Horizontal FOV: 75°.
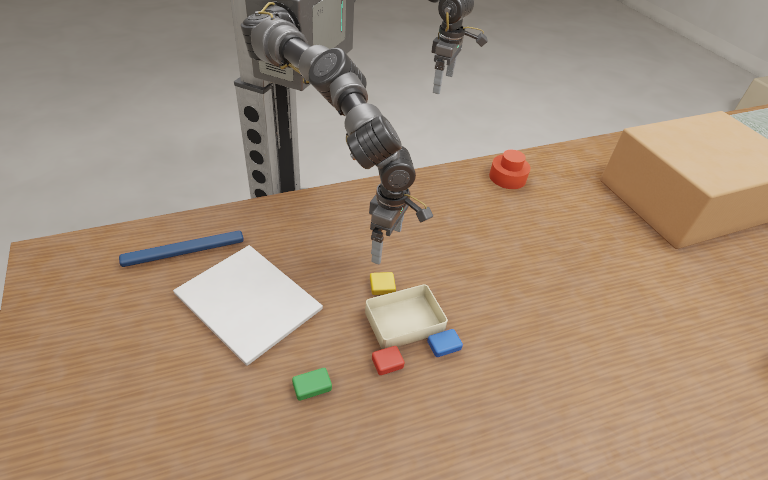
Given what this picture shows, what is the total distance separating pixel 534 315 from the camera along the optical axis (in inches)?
48.68

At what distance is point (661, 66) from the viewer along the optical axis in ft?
14.004

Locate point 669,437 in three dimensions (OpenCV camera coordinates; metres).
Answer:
(0.584, 0.404, 1.035)

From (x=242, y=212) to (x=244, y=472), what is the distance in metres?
0.722

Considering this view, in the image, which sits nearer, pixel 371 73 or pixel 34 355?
pixel 34 355

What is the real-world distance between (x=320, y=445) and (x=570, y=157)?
4.227 ft

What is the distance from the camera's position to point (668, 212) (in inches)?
56.67

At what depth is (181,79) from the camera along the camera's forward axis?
3.495 metres

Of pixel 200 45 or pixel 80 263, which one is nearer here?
pixel 80 263

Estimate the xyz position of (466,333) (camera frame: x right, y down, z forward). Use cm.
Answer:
(19.3, 21.9, 118.3)

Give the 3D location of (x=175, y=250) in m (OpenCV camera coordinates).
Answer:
(-0.524, 0.026, 1.272)

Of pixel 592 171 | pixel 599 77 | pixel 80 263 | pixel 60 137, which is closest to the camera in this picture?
pixel 80 263

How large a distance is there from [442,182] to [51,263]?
1086 millimetres

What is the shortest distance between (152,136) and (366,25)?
2260 millimetres

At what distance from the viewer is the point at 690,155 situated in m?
1.441

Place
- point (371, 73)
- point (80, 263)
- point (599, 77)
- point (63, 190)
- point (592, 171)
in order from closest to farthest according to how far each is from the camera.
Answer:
1. point (80, 263)
2. point (592, 171)
3. point (63, 190)
4. point (371, 73)
5. point (599, 77)

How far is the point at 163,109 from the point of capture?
320.5 centimetres

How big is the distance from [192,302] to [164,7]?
4112mm

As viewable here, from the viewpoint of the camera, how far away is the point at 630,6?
527.5cm

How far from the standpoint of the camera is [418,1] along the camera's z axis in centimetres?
493.7

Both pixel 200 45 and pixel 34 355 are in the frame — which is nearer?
pixel 34 355

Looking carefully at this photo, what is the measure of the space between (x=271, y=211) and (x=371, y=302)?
0.444 meters

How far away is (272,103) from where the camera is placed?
1.757m
